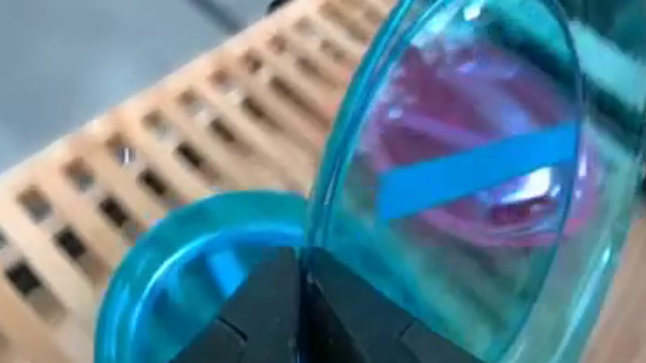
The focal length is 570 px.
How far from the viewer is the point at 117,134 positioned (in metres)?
0.307

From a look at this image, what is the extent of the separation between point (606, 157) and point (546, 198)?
3.2 cm

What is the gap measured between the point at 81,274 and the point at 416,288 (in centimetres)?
17.3

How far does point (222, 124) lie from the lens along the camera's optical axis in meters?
0.336

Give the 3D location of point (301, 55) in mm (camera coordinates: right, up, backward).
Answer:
(-15, 84, -380)

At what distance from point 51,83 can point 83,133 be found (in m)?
1.376

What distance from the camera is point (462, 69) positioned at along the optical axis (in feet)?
0.504

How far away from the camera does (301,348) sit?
9.0cm

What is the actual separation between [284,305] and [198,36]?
1.777 m

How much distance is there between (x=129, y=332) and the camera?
24.1cm

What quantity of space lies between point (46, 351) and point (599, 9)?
24.8 centimetres

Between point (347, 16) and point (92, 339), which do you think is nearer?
point (92, 339)

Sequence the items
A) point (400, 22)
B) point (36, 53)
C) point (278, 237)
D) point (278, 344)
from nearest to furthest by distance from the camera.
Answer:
1. point (278, 344)
2. point (400, 22)
3. point (278, 237)
4. point (36, 53)

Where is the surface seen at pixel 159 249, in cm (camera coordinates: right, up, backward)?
(-7.7, -3.2, -26.1)

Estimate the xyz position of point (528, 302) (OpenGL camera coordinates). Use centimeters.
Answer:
(6.6, -3.9, -19.5)

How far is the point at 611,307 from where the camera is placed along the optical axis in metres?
0.565

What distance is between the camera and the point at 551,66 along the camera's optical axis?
7.03 inches

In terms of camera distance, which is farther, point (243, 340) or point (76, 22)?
point (76, 22)

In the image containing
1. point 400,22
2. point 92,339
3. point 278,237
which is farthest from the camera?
point 278,237

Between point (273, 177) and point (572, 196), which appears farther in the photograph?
point (273, 177)

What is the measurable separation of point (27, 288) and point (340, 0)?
0.289m

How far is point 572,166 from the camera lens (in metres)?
0.197

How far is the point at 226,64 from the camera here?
35.7 cm
